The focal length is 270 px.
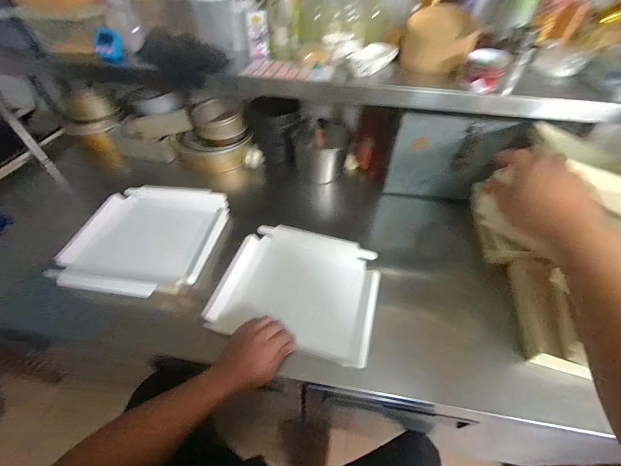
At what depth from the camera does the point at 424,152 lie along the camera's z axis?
708 millimetres

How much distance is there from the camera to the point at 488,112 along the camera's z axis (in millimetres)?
611

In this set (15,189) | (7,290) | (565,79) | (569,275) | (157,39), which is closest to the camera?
(569,275)

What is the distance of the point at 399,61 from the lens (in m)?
0.650

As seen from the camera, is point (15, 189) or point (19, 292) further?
point (15, 189)

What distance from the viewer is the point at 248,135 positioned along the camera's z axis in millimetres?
892

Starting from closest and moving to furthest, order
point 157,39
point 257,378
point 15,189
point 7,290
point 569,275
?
point 569,275 < point 257,378 < point 157,39 < point 7,290 < point 15,189

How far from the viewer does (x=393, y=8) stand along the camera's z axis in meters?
0.663

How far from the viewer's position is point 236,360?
453 mm

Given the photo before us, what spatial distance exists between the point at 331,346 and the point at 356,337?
0.172 feet

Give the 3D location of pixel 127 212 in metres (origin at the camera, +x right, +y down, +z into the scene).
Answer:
(-0.495, -0.056, 0.729)

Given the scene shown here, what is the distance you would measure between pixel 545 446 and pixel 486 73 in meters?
1.198

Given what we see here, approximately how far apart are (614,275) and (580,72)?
2.000 ft

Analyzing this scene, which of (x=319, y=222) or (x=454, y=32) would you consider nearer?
(x=454, y=32)

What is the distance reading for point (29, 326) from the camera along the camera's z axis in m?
0.886

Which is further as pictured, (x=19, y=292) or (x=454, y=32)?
(x=19, y=292)

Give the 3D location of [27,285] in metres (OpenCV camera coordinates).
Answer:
(-0.894, 0.166, 0.851)

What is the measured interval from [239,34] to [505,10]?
64.2 cm

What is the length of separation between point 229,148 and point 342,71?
1.381 feet

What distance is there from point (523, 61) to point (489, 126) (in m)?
0.155

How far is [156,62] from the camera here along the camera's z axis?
2.343 ft

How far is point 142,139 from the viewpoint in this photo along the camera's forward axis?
2.877 ft

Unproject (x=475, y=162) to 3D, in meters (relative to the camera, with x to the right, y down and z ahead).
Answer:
(0.428, -0.183, 0.698)
